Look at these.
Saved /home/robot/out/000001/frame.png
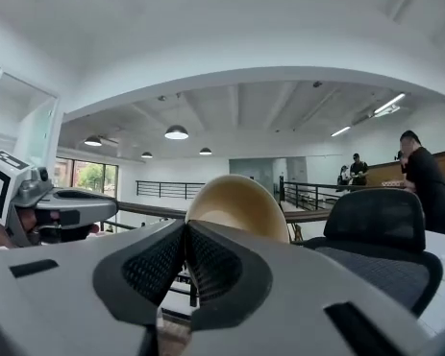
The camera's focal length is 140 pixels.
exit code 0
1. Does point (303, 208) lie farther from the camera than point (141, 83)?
Yes
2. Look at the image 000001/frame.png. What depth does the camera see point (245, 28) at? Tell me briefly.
I'd say 105 centimetres.
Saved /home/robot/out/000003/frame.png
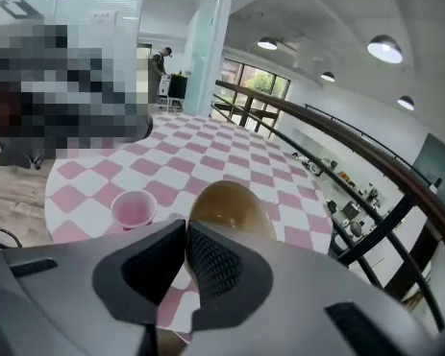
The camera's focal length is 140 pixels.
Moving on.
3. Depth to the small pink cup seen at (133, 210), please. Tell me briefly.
About 25 centimetres from the camera.
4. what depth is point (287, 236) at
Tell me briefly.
37 centimetres or so.
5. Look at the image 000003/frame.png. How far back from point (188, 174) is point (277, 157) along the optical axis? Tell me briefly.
Point (277, 157) is 28 centimetres farther back.
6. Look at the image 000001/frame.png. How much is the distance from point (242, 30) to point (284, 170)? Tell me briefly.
It's about 742 centimetres.
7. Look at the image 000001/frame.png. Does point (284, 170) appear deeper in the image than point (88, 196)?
Yes
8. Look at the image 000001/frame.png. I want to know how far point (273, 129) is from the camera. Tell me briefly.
Its depth is about 722 centimetres.
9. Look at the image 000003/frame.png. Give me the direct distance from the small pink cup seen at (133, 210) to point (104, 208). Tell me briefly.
Somewhere around 9 centimetres.
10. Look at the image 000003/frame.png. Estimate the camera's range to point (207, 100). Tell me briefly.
It's 191 centimetres away.
